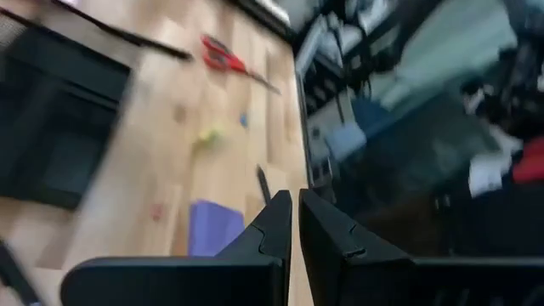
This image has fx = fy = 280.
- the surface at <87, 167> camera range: 27.8 centimeters.
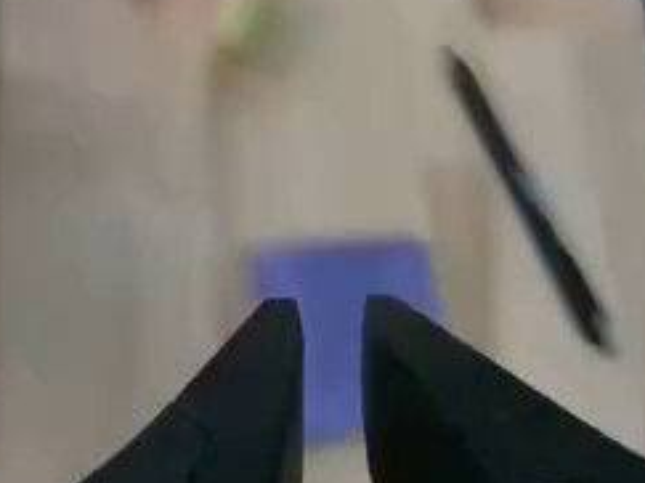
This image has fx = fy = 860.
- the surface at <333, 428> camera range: 33.1 centimeters.
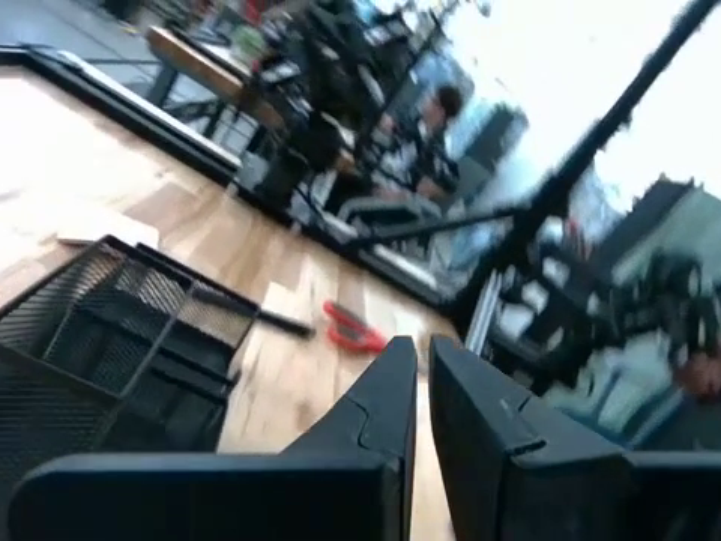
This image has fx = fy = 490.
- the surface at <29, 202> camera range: 42.6 centimeters.
